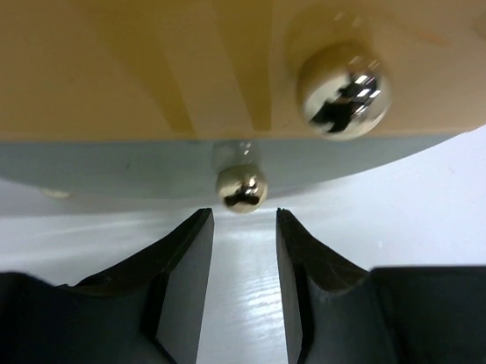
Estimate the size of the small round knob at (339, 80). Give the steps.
Actual span ≈ 2.2 cm
Endpoints: (328, 48), (358, 136)
Span in the image = √((358 - 328)² + (136 - 48)²) = 93 px
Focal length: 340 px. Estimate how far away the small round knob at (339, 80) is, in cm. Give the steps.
Distance = focal length × actual span / span in the image = 340 × 2.2 / 93 = 8.0 cm
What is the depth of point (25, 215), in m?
0.174
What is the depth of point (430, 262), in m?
0.247
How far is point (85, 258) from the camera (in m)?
0.175
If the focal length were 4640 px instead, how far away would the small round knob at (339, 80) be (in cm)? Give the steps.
Distance = focal length × actual span / span in the image = 4640 × 2.2 / 93 = 109.8 cm
